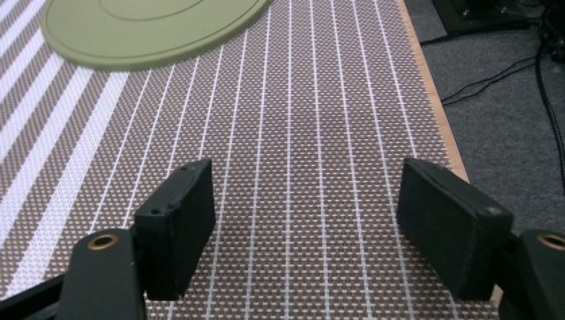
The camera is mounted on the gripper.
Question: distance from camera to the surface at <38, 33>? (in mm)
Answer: 192 millimetres

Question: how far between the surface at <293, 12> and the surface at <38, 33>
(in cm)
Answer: 16.8 centimetres

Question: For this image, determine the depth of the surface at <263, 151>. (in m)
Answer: 0.126 metres

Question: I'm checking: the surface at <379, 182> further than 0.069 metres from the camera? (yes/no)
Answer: yes

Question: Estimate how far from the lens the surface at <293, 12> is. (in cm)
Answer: 17.8 centimetres

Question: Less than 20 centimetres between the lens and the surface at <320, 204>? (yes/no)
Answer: yes

